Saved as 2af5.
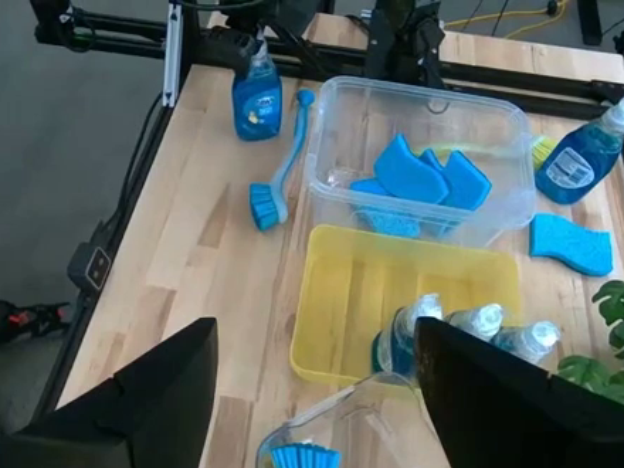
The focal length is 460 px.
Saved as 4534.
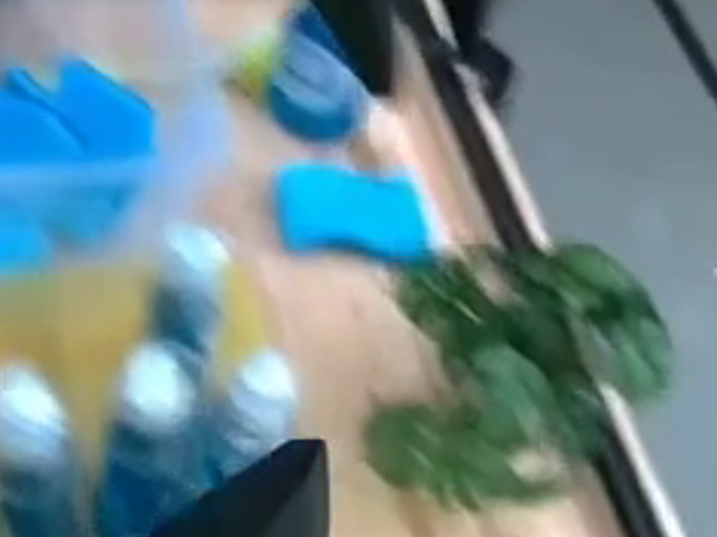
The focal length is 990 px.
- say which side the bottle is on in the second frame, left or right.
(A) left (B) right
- (A) left
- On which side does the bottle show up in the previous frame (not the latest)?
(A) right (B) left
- (A) right
